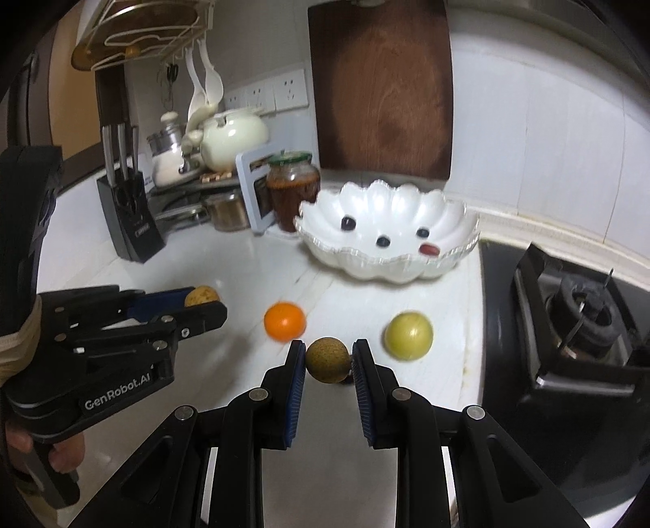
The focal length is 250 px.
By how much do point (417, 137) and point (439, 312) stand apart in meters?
0.308

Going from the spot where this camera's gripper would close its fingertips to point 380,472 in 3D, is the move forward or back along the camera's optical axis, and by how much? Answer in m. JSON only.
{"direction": "forward", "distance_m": 0.019}

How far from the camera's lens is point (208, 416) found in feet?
0.226

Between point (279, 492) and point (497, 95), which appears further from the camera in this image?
point (497, 95)

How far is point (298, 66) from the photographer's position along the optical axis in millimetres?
386

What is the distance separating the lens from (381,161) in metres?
0.430

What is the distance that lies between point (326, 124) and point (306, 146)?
90 millimetres

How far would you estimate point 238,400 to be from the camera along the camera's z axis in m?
0.073

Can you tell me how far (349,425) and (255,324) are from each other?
0.541 ft

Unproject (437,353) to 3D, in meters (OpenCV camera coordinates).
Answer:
(0.112, 0.077, 0.232)

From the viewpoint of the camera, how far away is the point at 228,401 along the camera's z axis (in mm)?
210

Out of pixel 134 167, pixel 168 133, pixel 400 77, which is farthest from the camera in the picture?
pixel 168 133

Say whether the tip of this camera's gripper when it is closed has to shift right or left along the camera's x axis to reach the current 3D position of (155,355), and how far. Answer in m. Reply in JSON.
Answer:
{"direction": "left", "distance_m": 0.070}

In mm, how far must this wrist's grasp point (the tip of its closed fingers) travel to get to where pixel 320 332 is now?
147

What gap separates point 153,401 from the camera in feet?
0.665

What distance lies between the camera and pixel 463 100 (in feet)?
1.023

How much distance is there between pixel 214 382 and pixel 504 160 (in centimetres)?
56.4

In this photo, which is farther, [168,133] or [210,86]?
[168,133]

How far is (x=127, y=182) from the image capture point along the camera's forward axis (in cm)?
36.2

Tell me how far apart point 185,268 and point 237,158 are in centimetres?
22.3

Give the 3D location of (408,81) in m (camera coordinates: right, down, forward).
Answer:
(0.136, -0.339, 0.314)

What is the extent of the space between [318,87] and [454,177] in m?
0.320

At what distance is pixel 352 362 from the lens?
0.370 feet

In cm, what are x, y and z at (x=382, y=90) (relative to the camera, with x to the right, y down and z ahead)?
(9.5, -33.6, 34.5)

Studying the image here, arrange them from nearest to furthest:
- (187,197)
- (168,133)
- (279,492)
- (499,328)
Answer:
(279,492), (499,328), (168,133), (187,197)

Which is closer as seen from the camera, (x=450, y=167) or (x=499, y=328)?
(x=499, y=328)

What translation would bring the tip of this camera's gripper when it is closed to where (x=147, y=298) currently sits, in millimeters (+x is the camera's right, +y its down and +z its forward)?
(-118, -24, 1)
